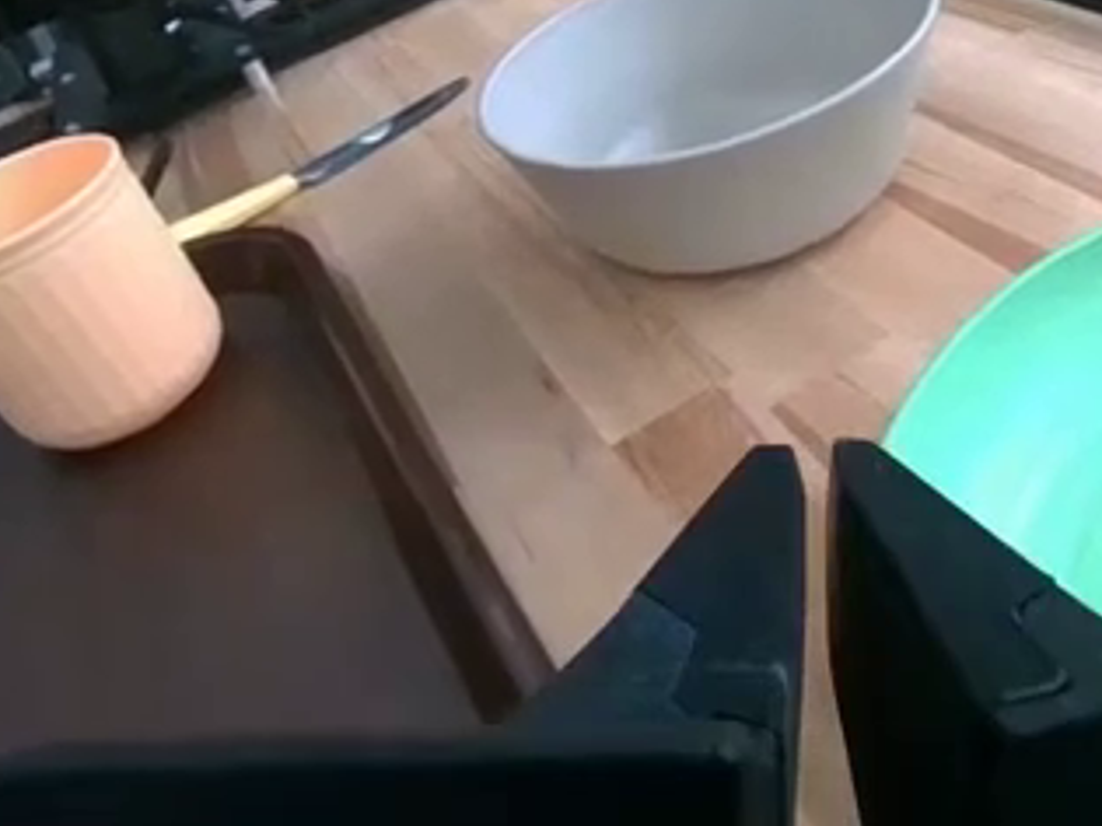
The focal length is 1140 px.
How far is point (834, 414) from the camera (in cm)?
33.1
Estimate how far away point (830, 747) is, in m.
0.247
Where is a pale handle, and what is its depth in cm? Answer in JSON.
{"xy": [260, 201], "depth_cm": 54.8}
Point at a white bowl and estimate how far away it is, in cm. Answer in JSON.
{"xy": [701, 103], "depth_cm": 48.4}
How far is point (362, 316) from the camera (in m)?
0.446
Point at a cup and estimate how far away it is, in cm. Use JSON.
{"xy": [33, 267], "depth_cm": 36.7}
